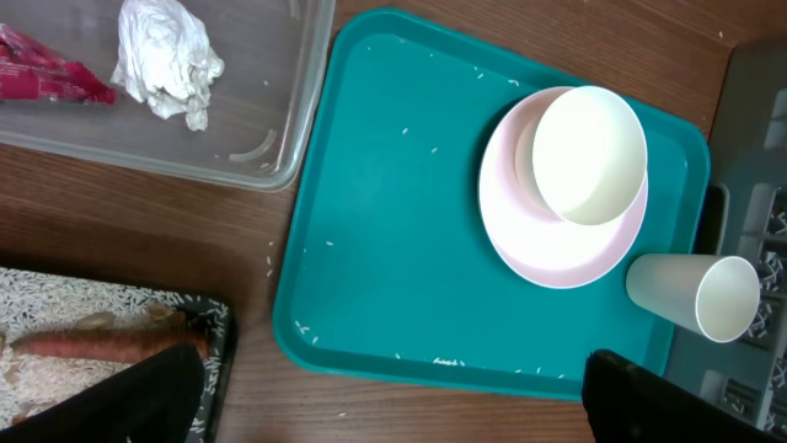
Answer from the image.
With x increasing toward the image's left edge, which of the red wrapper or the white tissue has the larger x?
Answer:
The red wrapper.
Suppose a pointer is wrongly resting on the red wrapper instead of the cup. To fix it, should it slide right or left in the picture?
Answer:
Right.
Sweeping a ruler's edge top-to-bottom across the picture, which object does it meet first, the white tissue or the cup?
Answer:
The white tissue.
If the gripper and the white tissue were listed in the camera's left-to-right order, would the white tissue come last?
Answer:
No.
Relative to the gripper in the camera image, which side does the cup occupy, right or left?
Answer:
Right.
